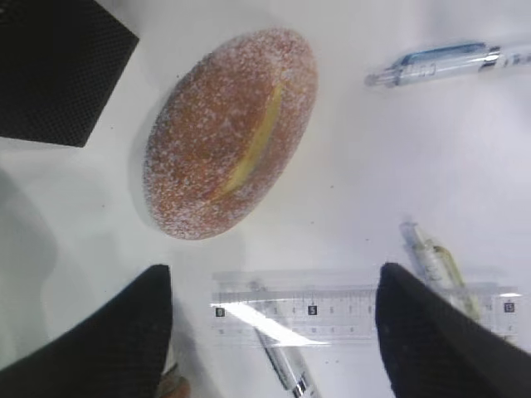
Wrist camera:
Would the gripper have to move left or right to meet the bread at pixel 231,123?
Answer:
left
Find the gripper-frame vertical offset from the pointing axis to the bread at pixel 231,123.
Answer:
up by 3.6 cm
